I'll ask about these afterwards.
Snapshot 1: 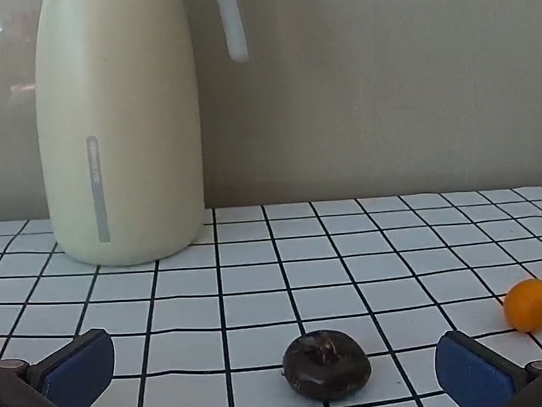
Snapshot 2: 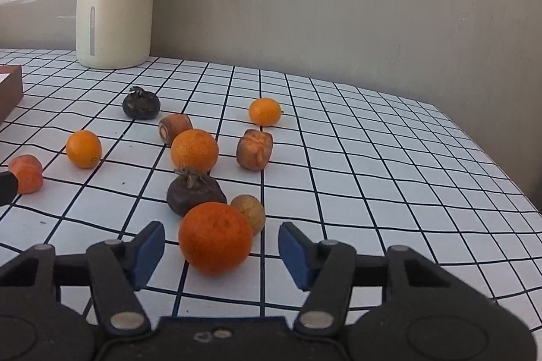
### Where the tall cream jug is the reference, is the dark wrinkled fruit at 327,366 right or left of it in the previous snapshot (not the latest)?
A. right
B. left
A

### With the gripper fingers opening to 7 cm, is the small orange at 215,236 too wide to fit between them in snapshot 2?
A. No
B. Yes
A

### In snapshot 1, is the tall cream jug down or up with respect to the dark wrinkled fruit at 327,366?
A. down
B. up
B

